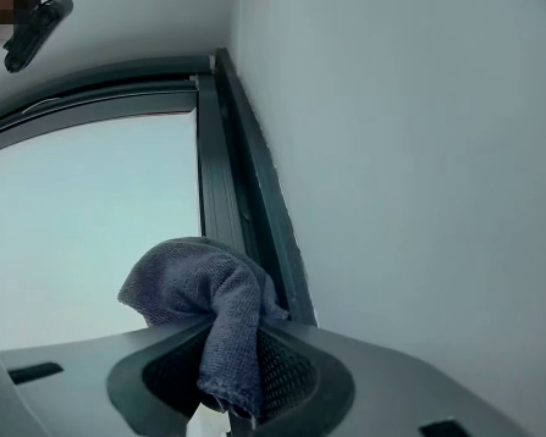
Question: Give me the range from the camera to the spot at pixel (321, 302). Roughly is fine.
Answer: about 11 cm

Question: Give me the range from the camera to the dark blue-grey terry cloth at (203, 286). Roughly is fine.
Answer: about 10 cm

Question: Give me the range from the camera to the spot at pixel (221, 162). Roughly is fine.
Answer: about 18 cm

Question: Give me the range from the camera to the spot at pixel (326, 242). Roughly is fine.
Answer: about 11 cm

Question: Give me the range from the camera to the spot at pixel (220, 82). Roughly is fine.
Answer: about 27 cm

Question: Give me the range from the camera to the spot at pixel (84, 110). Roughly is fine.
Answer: about 24 cm

